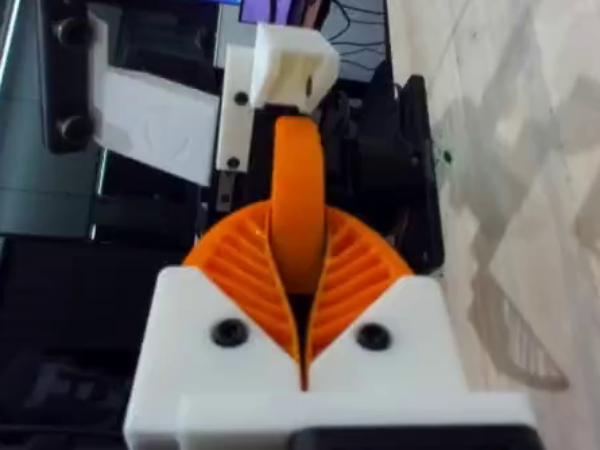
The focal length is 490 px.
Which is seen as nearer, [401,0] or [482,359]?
[482,359]

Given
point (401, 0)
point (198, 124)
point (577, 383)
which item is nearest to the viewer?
point (577, 383)

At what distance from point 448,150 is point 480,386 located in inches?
7.66

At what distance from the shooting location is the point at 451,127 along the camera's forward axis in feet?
1.40

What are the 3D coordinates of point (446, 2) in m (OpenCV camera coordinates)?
(0.137, -0.209, 0.457)

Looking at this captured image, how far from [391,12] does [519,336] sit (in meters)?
0.44

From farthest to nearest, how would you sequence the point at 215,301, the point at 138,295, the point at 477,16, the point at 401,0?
the point at 138,295 > the point at 401,0 > the point at 477,16 > the point at 215,301

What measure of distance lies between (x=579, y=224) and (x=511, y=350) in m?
0.10

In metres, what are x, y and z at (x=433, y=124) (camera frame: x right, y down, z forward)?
(0.125, -0.095, 0.462)

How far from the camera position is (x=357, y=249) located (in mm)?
167

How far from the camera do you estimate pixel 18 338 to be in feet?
3.52

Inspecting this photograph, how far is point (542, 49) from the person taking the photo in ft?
1.03

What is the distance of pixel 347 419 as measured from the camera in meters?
0.10

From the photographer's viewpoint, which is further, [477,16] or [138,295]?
[138,295]

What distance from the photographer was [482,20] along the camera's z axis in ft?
1.28

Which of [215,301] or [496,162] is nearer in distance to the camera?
[215,301]

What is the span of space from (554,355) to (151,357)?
0.797ft

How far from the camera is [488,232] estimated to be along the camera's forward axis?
0.36 m

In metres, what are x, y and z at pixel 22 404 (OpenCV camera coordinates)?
(-0.497, 0.323, 0.885)

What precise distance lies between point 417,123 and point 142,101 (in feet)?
0.81

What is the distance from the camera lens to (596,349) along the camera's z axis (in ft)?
0.83

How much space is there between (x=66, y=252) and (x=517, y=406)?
3.885 feet

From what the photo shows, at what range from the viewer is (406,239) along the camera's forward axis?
17.54 inches
